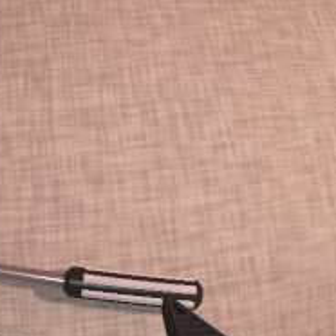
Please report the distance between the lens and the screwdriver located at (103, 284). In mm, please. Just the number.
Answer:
205
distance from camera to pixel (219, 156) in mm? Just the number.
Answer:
253
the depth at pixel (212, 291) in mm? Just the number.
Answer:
232
